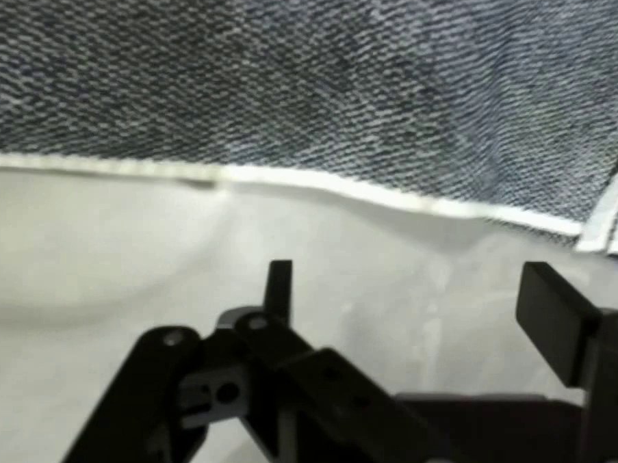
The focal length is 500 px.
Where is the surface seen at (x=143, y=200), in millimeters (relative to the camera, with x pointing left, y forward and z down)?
(70, 214, -13)

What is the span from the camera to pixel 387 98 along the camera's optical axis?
7.95 inches

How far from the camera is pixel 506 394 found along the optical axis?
0.344m

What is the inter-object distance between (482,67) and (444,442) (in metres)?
0.178

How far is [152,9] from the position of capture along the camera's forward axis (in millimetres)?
176

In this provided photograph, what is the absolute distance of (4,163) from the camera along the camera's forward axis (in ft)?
0.582

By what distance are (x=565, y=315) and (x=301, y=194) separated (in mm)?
133

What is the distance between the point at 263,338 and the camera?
112 mm

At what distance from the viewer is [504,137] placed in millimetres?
245

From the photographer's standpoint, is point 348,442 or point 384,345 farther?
point 384,345

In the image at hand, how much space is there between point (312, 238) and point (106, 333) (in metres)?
0.106

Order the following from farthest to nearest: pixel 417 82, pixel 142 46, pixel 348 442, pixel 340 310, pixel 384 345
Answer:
pixel 384 345 > pixel 340 310 > pixel 417 82 > pixel 142 46 > pixel 348 442

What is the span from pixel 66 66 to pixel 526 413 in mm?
173

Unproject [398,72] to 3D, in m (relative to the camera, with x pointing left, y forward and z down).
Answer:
(-0.036, 0.199, -0.064)

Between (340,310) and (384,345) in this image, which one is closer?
(340,310)

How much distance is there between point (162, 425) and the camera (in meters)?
0.088

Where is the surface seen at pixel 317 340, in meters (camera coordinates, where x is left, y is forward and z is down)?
(-0.005, 0.274, 0.059)

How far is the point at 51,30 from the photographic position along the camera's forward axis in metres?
0.168

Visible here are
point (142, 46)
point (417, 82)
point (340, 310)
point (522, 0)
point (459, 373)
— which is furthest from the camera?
point (459, 373)

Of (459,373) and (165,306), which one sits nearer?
(165,306)

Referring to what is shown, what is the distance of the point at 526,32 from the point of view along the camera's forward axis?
0.773 ft

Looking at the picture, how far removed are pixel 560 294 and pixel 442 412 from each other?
0.065m

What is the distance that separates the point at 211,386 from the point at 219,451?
0.190 m
